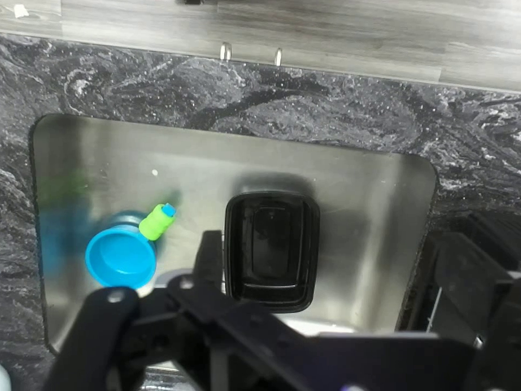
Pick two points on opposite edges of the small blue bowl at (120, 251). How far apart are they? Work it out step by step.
Real span ≈ 11.6 cm
Edge pixels: (85, 256), (155, 256)
Apparent span = 155 - 85 = 70 px
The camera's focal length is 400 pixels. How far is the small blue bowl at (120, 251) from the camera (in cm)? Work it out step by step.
Distance from the camera = focal length × real span / apparent span = 400 × 11.6 / 70 = 66.3 cm
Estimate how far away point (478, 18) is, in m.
1.092
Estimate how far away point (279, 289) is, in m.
0.723
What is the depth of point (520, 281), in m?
0.120
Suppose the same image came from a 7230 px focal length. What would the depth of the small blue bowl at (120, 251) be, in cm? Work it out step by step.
Distance from the camera = focal length × real span / apparent span = 7230 × 11.6 / 70 = 1198.1 cm
